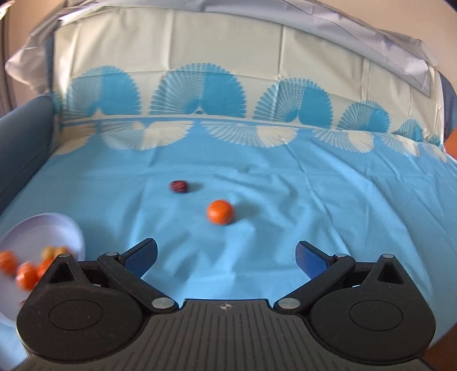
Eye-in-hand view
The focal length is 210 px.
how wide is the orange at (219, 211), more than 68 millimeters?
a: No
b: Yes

a

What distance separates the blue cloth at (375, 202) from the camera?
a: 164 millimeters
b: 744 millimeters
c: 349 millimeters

c

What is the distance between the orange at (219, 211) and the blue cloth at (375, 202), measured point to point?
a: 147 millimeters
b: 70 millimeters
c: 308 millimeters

c

